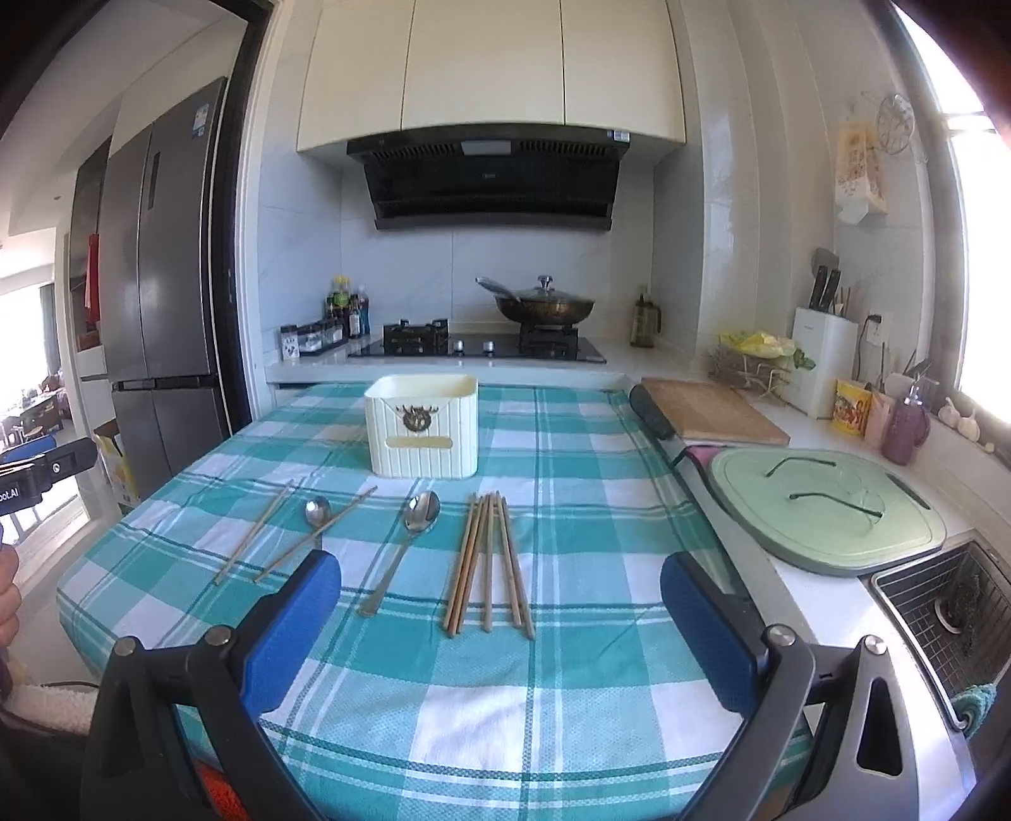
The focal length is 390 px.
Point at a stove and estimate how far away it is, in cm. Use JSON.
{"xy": [402, 340], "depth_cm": 119.1}
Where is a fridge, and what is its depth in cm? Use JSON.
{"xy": [184, 372], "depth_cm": 97.1}
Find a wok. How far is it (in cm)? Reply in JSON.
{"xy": [538, 306], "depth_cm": 106.7}
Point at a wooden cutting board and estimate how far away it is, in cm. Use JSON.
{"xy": [703, 412], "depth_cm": 62.0}
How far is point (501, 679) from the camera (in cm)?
26.4
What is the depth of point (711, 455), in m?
0.49
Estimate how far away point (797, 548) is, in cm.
27.9
